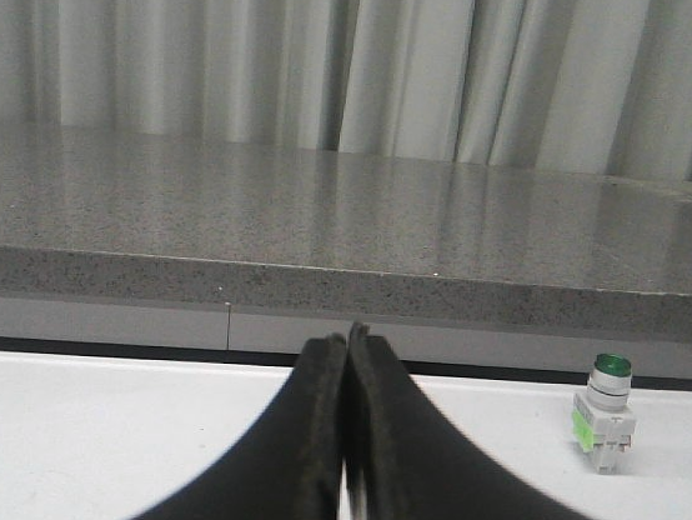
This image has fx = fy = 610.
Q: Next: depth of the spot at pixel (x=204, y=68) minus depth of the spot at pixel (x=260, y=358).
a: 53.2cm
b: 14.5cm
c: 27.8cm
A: a: 53.2cm
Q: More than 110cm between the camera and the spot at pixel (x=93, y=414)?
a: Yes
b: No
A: b: No
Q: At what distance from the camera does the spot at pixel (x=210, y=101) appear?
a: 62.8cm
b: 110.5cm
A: b: 110.5cm
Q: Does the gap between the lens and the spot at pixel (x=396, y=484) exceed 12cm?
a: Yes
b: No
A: b: No
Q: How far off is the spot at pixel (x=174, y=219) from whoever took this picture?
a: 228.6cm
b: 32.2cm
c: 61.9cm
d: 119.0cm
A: c: 61.9cm
